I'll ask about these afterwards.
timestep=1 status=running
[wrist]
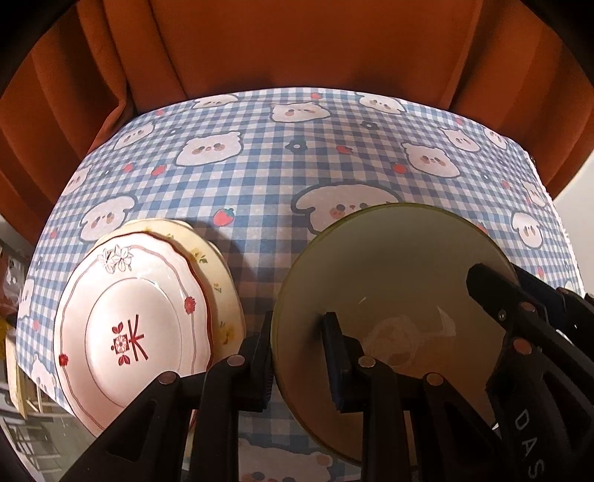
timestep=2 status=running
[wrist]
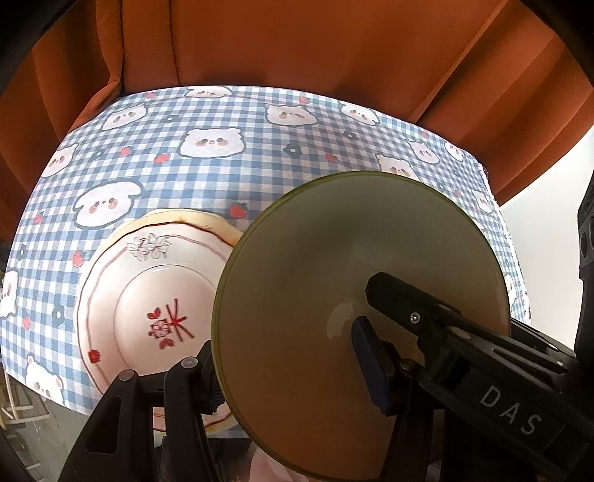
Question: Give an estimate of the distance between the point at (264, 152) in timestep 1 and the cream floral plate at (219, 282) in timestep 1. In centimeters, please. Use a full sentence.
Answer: The straight-line distance between the point at (264, 152) in timestep 1 and the cream floral plate at (219, 282) in timestep 1 is 20.1 cm.

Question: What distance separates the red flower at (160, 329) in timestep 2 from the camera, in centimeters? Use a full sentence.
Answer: Relative to the camera, the red flower at (160, 329) in timestep 2 sits at a depth of 16.9 cm.

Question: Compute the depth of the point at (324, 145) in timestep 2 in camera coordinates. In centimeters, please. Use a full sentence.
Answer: Along the camera's viewing axis, the point at (324, 145) in timestep 2 is 35.5 cm out.

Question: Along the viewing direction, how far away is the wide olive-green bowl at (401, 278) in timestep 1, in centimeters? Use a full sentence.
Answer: The wide olive-green bowl at (401, 278) in timestep 1 is at a depth of 12.8 cm.

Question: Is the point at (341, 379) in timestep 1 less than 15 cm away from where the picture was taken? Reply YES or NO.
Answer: YES

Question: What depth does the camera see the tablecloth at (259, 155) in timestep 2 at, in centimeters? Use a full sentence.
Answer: The tablecloth at (259, 155) in timestep 2 has a depth from the camera of 30.8 cm.

